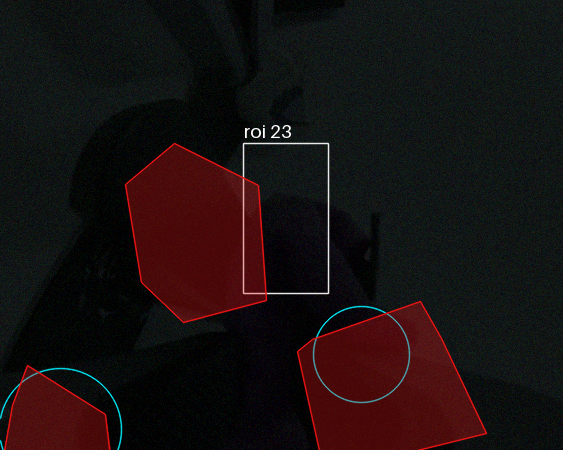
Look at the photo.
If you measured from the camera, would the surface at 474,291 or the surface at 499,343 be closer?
the surface at 499,343
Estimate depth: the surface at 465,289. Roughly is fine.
19cm
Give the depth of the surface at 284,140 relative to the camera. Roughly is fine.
34cm
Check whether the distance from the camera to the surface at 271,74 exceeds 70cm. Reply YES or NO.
NO
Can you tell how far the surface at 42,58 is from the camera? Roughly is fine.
19cm
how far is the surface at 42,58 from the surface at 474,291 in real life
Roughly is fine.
45cm
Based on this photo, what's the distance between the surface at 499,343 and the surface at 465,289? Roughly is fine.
5cm
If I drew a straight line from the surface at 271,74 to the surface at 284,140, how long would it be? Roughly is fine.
9cm
